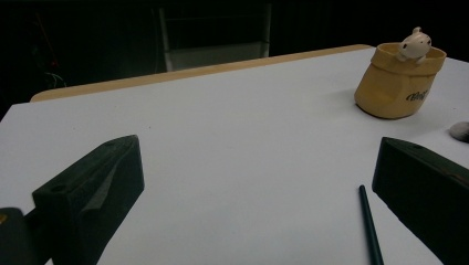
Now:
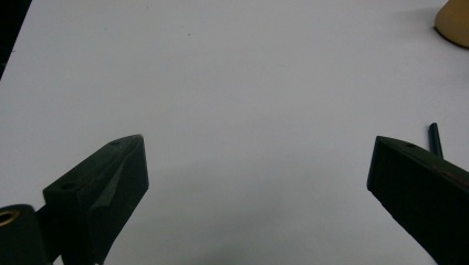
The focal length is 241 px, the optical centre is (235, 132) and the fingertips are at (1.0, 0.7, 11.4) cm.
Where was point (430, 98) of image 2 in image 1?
[358, 163]
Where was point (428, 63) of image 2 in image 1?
[354, 133]
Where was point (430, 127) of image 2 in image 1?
[359, 189]
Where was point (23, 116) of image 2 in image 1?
out of view
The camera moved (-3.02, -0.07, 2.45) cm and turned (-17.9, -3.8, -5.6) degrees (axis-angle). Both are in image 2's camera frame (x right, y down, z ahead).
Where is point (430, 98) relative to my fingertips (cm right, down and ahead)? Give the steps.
Same point in image 1: (358, 163)
Lens distortion: small
With the camera's turn undone = (358, 163) rotated by (17.9, 3.8, 5.6) degrees = (379, 100)
Disparity in x = 379 - 430 = -51 px
Pixels from centre = 379 - 235 = 144 px
Depth = (focal length · move right - pixels from centre · move ahead) / disparity = (241 · (-3.02) - 144 · 2.45) / (-51) = (-727.82 - 352.8) / (-51) = -1080.62 / (-51) = 21.2 cm
Right of the camera ≈ 17.4 cm
Down from the camera ≈ -3.0 cm
From the fingertips = (right, down, depth) - fingertips = (17.4, -3.0, 21.2) - (1.0, 0.7, 11.4) = (16.4, -3.7, 9.8) cm
Would closing now pinch that exact spot? no
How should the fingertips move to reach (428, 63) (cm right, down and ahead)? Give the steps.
Same point in image 1: (354, 133)
Lens distortion: small
With the camera's turn undone = (354, 133) rotated by (17.9, 3.8, 5.6) degrees = (383, 68)
Disparity in x = 383 - 428 = -45 px
Pixels from centre = 383 - 235 = 148 px
Depth = (focal length · move right - pixels from centre · move ahead) / disparity = (241 · (-3.02) - 148 · 2.45) / (-45) = (-727.82 - 362.6) / (-45) = -1090.42 / (-45) = 24.2 cm
Right of the camera ≈ 19.7 cm
Down from the camera ≈ -7.1 cm
From the fingertips = (right, down, depth) - fingertips = (19.7, -7.1, 24.2) - (1.0, 0.7, 11.4) = (18.7, -7.8, 12.8) cm
Would closing now pinch that exact spot? no
